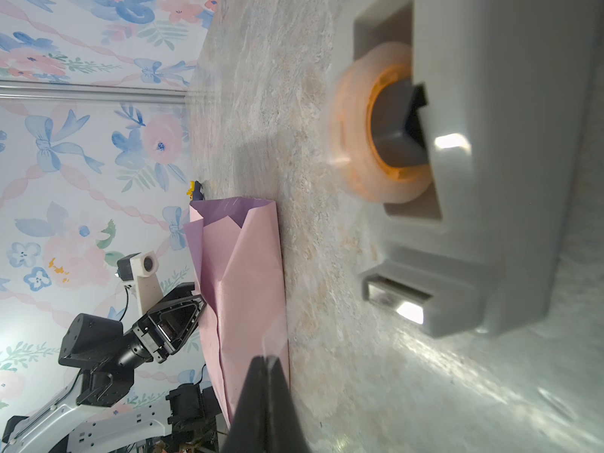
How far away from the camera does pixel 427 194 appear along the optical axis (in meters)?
0.09

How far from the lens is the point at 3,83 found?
535mm

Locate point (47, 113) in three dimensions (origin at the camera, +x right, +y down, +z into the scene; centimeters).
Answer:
(-69.9, -29.4, 60.1)

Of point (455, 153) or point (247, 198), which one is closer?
point (455, 153)

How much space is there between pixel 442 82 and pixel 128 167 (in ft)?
2.87

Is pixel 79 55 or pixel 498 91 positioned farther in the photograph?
pixel 79 55

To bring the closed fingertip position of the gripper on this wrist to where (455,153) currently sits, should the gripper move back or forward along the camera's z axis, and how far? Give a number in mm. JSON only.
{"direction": "back", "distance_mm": 17}

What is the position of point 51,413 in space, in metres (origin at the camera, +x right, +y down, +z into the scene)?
(-0.411, 0.291, 0.361)

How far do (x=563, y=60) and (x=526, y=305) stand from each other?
6.6cm

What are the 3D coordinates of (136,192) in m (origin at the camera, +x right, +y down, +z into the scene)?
(-0.525, -0.101, 0.734)

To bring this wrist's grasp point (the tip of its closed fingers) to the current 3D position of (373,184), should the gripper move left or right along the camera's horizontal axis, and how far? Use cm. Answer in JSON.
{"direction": "right", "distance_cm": 3.8}

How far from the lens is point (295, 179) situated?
23.3 cm

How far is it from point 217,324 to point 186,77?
2.243ft

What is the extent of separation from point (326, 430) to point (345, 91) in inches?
10.60

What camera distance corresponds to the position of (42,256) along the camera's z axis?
0.62 m

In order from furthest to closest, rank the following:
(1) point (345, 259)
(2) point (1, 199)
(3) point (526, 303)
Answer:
1. (2) point (1, 199)
2. (1) point (345, 259)
3. (3) point (526, 303)

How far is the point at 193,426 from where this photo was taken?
0.54 meters

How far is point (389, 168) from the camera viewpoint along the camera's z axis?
87 mm

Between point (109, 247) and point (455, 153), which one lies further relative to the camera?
point (109, 247)

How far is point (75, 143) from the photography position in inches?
25.23

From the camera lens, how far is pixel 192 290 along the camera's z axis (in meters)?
0.38

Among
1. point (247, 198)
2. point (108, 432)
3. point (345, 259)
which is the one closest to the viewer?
point (345, 259)

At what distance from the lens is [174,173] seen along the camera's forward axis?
31.07 inches

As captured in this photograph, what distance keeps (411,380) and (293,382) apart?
17.9cm

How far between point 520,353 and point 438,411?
5.6 cm

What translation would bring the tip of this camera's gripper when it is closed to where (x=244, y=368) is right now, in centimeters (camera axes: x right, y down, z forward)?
(-4.6, 8.8, 16.5)

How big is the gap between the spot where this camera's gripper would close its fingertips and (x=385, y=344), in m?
0.10
